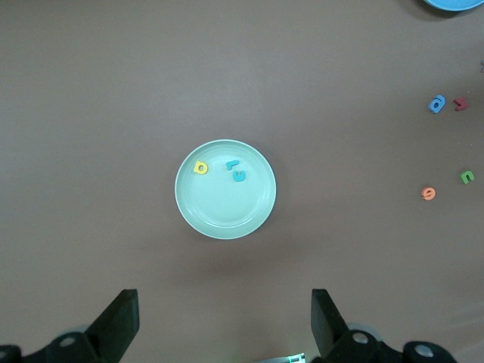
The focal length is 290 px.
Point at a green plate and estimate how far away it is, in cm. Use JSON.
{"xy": [225, 203], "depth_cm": 59.9}
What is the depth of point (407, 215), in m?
0.623
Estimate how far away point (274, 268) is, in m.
0.627
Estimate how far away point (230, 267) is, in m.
0.623
